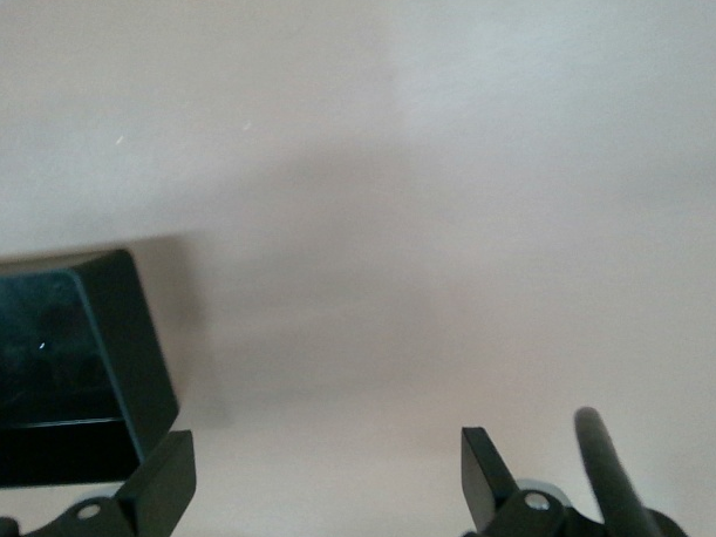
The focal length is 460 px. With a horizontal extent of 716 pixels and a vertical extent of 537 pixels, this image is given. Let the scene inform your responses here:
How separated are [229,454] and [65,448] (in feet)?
0.643

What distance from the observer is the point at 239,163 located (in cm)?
47.0

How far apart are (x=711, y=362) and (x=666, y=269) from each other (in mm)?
127

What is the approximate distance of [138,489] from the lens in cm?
11.4

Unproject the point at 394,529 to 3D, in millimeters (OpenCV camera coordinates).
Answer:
(49, 354, 610)

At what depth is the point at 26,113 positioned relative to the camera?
1.556 ft

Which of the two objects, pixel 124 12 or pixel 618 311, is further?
pixel 618 311

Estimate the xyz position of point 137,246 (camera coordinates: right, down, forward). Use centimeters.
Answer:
(-24.9, -2.4, 51.1)

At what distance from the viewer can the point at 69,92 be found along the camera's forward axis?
463mm

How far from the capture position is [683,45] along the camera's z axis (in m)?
0.397

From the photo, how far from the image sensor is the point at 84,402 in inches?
22.82

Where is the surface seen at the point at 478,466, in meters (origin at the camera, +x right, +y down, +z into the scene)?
(0.033, 0.054, 0.123)

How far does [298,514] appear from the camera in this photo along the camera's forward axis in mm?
618

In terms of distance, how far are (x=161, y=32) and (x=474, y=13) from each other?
0.972 feet

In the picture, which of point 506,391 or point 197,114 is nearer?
point 197,114

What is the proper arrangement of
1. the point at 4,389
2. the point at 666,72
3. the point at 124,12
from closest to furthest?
the point at 666,72
the point at 124,12
the point at 4,389

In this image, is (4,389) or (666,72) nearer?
(666,72)

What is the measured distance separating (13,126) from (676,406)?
2.602ft

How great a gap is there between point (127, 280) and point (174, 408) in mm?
177

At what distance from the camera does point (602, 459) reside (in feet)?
0.403

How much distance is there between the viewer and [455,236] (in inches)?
18.59

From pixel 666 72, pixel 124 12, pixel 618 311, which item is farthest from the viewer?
pixel 618 311

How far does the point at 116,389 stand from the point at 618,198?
524 millimetres
